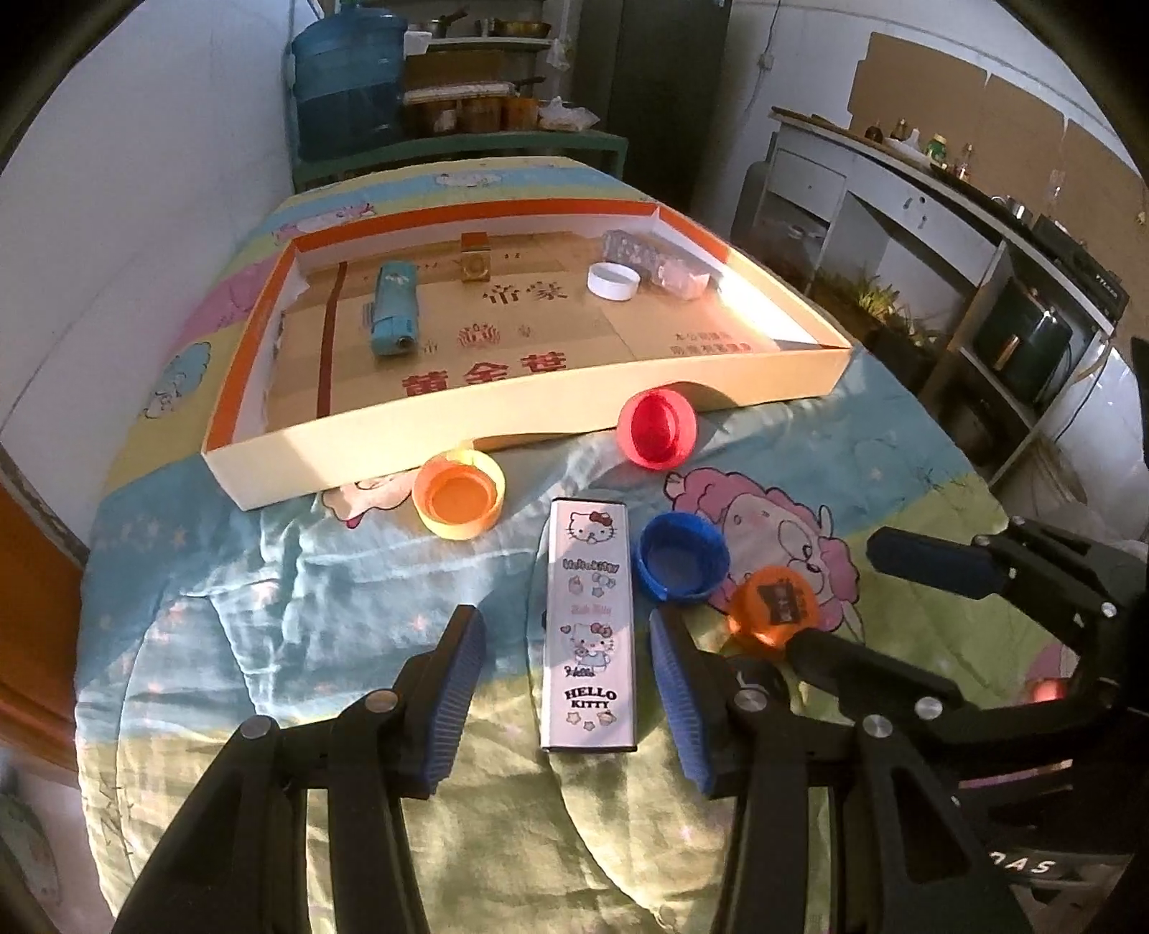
Between the small gold box at (476, 263) and the shallow cardboard tray, which is nearer the lens?
Answer: shallow cardboard tray
open gripper how much for the white Hello Kitty box at (589, 626)? Give it in millimetres. Number only.
Answer: 24
From the camera, how far is the white cap at (612, 281)? Give it in millimetres. Number only.
Answer: 240
How far are the white Hello Kitty box at (589, 626) and the red cap at (658, 428) from each other? Give it in millimetres. Number only.
Answer: 84
Check which of the black label and the orange cap at (460, 500) is farther from the camera.
Answer: orange cap
